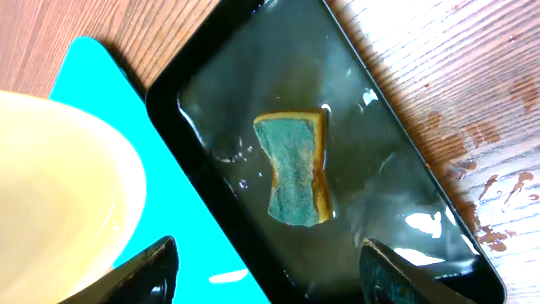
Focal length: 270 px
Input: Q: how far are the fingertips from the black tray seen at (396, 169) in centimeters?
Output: 14.8
